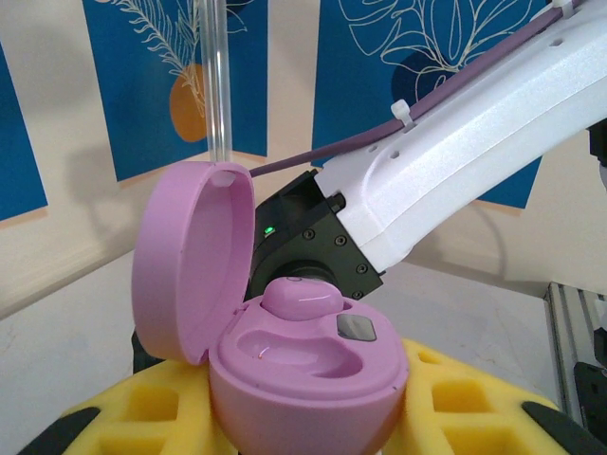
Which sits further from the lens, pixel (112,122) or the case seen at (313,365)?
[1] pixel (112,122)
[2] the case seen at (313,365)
1
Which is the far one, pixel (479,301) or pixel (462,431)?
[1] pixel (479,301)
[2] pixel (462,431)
1
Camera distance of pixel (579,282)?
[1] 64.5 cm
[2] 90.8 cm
1
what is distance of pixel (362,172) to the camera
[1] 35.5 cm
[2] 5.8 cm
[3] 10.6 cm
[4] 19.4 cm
4
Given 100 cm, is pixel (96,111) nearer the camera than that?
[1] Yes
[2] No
1
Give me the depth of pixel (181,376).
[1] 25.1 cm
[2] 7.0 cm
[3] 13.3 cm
2
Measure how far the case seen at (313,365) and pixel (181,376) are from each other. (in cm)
2.5 cm
